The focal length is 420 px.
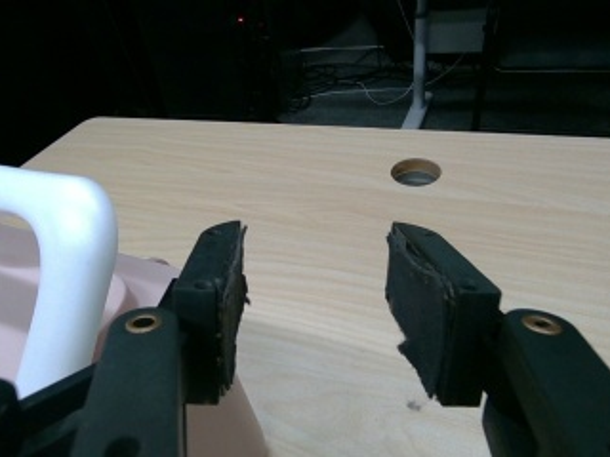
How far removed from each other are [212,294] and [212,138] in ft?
1.678

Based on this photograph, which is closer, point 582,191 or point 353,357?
point 353,357

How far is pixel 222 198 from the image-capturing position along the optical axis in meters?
0.446

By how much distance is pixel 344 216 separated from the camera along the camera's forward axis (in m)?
0.399

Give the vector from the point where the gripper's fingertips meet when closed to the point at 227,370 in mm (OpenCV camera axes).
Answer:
(-17, 21, -34)

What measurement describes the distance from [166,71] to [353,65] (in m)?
1.000

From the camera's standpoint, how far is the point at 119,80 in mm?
1440

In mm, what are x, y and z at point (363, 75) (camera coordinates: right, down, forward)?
(285, -759, 2066)

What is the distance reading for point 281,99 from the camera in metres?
1.799

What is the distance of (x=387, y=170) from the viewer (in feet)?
1.451

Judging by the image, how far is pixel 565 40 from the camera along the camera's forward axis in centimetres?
105.2

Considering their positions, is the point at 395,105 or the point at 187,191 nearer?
the point at 187,191

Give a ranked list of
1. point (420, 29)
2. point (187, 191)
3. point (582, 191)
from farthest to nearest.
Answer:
point (420, 29), point (187, 191), point (582, 191)

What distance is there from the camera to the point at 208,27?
1.548 metres

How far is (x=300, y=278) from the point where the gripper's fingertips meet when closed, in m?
0.238

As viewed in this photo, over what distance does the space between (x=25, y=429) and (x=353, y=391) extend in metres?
0.239

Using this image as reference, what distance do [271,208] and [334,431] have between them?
8.99 inches

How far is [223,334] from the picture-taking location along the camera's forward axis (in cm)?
7.4

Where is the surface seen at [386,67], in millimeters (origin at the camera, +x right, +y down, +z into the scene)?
(401, -802, 2084)

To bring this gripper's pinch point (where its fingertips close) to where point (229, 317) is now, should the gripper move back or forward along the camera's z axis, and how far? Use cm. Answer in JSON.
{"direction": "back", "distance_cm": 3.4}

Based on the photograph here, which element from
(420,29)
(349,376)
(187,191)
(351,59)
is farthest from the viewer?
(351,59)

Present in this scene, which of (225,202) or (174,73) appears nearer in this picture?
(225,202)

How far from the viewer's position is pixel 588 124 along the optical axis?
4.924 ft

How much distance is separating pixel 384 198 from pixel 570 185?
165mm

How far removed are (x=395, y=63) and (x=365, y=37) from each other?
0.210 meters

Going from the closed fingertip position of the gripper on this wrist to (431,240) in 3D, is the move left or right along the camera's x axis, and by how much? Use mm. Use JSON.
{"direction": "right", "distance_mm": 25}

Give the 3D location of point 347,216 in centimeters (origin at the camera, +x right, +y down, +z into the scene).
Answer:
(4.0, -1.2, 39.8)
